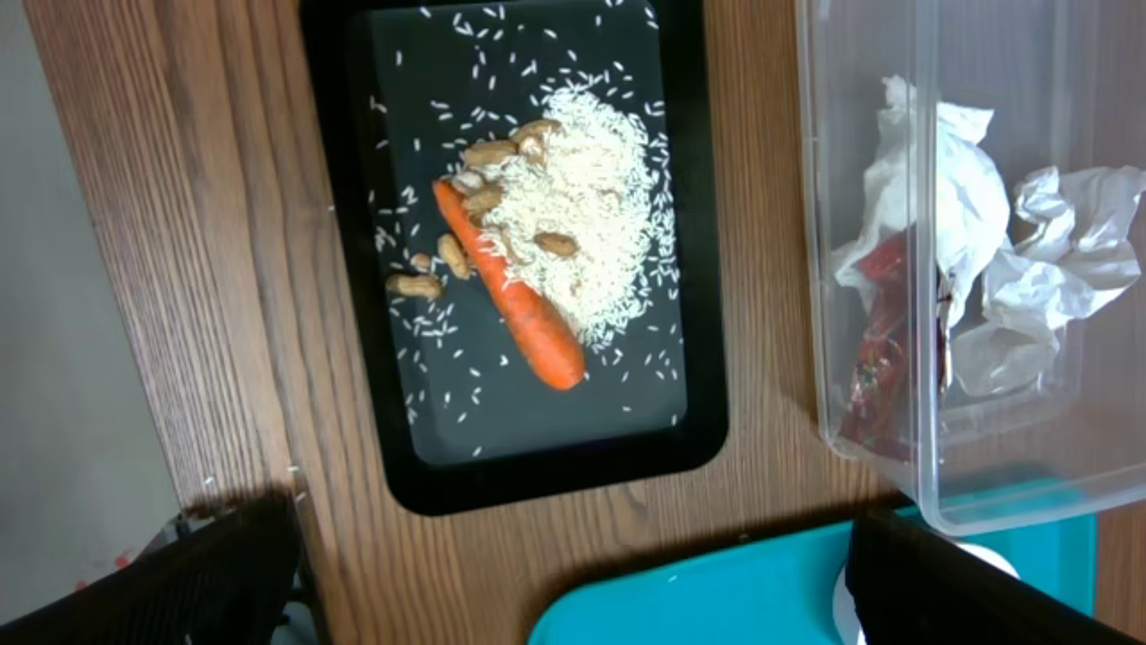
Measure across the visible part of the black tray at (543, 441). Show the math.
True span ≈ 20.5 cm
Edges: (345, 259), (715, 234)
Span in the image = sqrt((715 - 345)^2 + (259 - 234)^2) = 371 px
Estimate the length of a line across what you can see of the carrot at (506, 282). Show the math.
True span ≈ 12.8 cm
Edges: (439, 181), (574, 384)
Span in the image = sqrt((574 - 439)^2 + (384 - 181)^2) = 244 px
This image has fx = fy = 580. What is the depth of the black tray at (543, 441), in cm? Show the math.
Distance from the camera = focal length * true span / span in the image = 580 * 20.5 / 371 = 32.0 cm
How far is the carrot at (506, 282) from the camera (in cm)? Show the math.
Distance from the camera = focal length * true span / span in the image = 580 * 12.8 / 244 = 30.4 cm
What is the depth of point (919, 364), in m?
0.261
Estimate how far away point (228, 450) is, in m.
0.316
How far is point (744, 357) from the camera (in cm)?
35.8
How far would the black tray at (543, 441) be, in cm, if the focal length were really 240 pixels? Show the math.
Distance from the camera = focal length * true span / span in the image = 240 * 20.5 / 371 = 13.3 cm
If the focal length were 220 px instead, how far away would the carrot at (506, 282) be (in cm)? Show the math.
Distance from the camera = focal length * true span / span in the image = 220 * 12.8 / 244 = 11.5 cm
